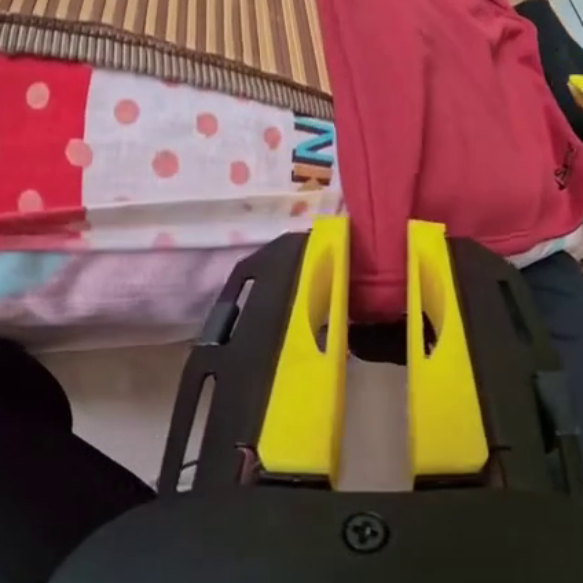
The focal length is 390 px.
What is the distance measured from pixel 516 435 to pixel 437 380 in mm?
19

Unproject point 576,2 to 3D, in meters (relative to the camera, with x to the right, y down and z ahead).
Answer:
(1.999, -2.107, 1.767)

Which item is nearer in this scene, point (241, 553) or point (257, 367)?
point (241, 553)

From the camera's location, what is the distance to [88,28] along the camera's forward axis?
5.11 inches

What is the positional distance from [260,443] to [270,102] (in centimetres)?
16.7

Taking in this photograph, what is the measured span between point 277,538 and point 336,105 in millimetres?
211

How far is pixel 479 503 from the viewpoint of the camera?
5.0 cm

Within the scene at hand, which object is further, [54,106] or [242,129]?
[242,129]

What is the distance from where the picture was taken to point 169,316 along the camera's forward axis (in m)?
0.207

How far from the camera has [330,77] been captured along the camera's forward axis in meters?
0.209

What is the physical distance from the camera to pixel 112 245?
156 millimetres

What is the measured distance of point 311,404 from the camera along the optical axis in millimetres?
76

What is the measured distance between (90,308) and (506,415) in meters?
0.167

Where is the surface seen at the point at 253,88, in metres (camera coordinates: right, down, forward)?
(-0.022, -0.098, 0.175)

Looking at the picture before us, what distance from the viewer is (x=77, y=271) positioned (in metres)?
0.152

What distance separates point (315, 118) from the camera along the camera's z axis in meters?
0.202

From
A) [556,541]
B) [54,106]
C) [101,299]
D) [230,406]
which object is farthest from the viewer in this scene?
[101,299]

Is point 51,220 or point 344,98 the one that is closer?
point 51,220

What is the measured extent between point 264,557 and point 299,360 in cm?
4.1

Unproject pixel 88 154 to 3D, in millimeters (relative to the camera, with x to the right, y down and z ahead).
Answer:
(-82, -50, 139)

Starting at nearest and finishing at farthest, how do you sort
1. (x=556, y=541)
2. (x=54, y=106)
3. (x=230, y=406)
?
(x=556, y=541) → (x=230, y=406) → (x=54, y=106)

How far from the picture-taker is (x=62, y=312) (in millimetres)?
161

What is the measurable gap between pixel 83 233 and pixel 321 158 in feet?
0.420
